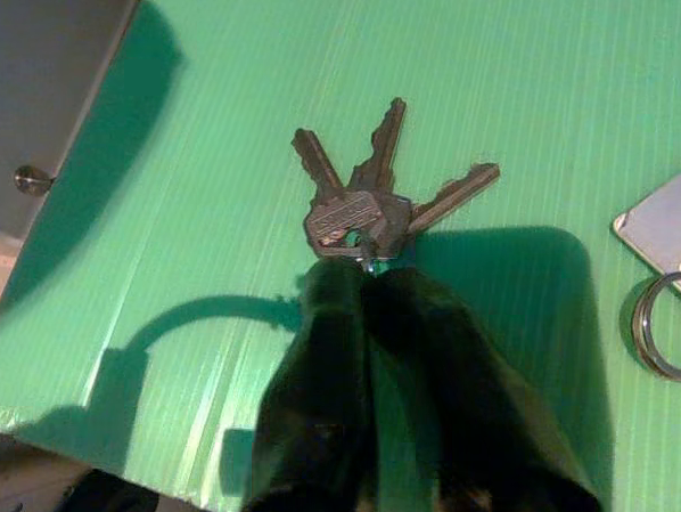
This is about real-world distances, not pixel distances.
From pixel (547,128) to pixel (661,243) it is 3.8 cm.
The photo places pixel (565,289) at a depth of 10.2 cm.
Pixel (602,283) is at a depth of 10.1 cm.
